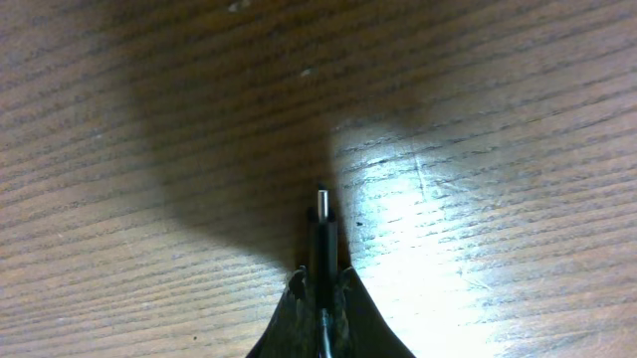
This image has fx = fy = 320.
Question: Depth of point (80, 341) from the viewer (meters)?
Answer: 0.114

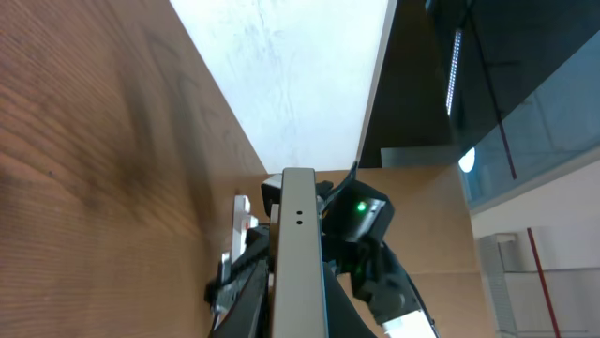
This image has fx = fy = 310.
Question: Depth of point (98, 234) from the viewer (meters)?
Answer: 0.318

